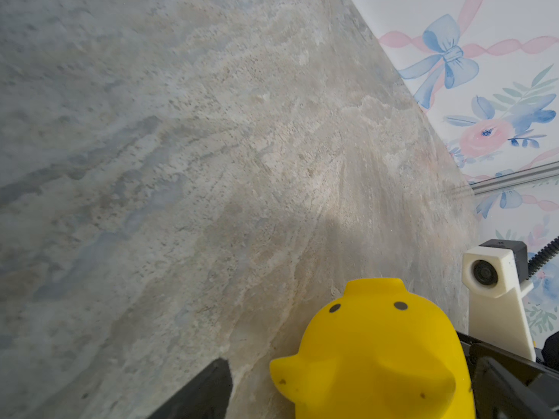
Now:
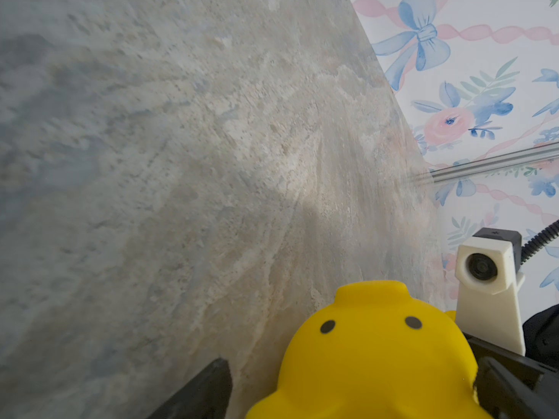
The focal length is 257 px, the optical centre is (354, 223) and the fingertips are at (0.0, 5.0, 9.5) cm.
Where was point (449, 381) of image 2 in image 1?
[425, 347]
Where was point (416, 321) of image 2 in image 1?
[403, 304]
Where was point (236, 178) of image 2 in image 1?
[270, 196]
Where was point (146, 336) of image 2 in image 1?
[205, 304]
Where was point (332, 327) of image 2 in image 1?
[338, 308]
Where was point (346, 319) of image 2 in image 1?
[349, 303]
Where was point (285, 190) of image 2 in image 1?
[310, 204]
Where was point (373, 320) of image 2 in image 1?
[370, 303]
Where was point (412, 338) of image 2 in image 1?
[397, 316]
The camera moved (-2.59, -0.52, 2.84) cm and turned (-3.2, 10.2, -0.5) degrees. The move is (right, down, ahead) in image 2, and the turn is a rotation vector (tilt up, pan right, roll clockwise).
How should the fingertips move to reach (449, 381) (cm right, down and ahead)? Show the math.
In image 1: (425, 347)
Lens distortion: small
Without the rotation = (425, 347) rotated by (3.2, -10.2, 0.5) degrees = (376, 327)
Shift in x = 376 − 449 = -73 px
Pixels from centre = 376 − 354 = 22 px
Depth = (focal length × move right − pixels from centre × move ahead) / shift = (257 × (-2.59) − 22 × 2.84) / (-73) = (-665.63 − 62.48) / (-73) = -728.11 / (-73) = 10.0 cm
Right of the camera ≈ 3.7 cm
Down from the camera ≈ 5.8 cm
Offset = (right, down, depth) − fingertips = (3.7, 5.8, 10.0) − (0.0, 5.0, 9.5) = (3.7, 0.8, 0.5) cm
Is that point where the fingertips would close? maybe
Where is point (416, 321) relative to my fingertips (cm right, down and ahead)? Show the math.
In image 1: (403, 304)
Lens distortion: small
Without the rotation = (403, 304) rotated by (3.2, -10.2, 0.5) degrees = (356, 287)
Shift in x = 356 − 416 = -60 px
Pixels from centre = 356 − 354 = 2 px
Depth = (focal length × move right − pixels from centre × move ahead) / shift = (257 × (-2.59) − 2 × 2.84) / (-60) = (-665.63 − 5.68) / (-60) = -671.31 / (-60) = 11.2 cm
Right of the camera ≈ 2.7 cm
Down from the camera ≈ 4.0 cm
Offset = (right, down, depth) − fingertips = (2.7, 4.0, 11.2) − (0.0, 5.0, 9.5) = (2.7, -1.0, 1.7) cm
Is that point where the fingertips would close? no
